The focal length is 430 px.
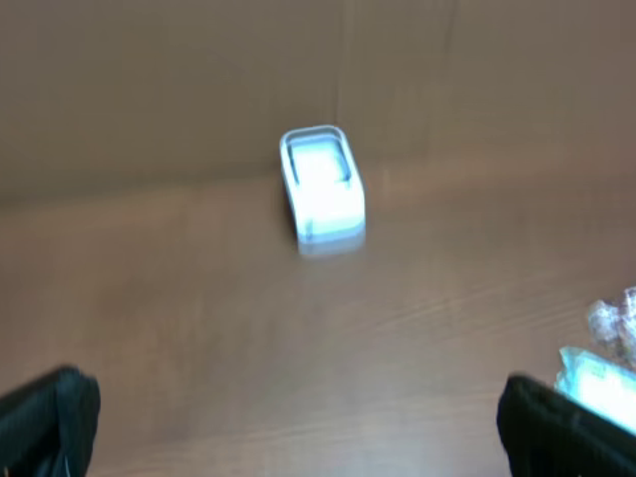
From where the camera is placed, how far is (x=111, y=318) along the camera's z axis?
0.484m

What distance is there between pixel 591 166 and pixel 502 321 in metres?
0.361

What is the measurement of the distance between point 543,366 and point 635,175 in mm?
403

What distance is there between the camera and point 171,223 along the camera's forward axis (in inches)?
23.40

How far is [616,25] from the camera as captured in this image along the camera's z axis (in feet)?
1.933

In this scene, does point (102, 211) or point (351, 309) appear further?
point (102, 211)

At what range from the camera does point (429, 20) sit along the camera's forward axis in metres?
0.532

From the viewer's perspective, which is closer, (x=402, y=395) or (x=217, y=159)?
(x=402, y=395)

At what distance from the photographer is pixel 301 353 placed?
45.8 cm

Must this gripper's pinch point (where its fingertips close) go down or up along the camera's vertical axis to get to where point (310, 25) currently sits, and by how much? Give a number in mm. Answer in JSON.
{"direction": "up", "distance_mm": 287}

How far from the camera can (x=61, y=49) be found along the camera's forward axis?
1.584 feet

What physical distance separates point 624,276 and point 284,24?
506 millimetres

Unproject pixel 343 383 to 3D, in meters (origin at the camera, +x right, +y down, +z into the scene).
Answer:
(0.025, 0.146, 0.435)

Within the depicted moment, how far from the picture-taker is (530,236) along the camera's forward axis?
22.86 inches

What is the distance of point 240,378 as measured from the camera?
436 millimetres

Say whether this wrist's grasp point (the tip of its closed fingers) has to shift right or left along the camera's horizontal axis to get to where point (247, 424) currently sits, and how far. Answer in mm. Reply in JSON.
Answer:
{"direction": "left", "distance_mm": 61}

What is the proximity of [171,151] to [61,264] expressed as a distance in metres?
0.211

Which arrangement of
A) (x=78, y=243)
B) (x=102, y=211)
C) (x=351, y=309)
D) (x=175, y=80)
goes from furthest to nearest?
(x=102, y=211) > (x=78, y=243) > (x=175, y=80) > (x=351, y=309)

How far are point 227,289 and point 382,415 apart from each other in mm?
226

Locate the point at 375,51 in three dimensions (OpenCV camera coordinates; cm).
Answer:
(7.2, -23.6, 54.7)

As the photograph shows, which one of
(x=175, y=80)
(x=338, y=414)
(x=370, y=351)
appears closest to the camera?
(x=338, y=414)

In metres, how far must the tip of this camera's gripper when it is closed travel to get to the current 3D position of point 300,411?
0.345

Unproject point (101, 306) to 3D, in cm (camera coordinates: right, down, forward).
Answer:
(-25.8, 8.1, 49.5)

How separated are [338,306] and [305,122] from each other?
0.267 metres

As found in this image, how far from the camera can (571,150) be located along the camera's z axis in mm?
719

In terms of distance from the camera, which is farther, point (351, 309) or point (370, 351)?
point (351, 309)

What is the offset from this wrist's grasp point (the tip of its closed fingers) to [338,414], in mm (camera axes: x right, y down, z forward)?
(26, 134, 318)
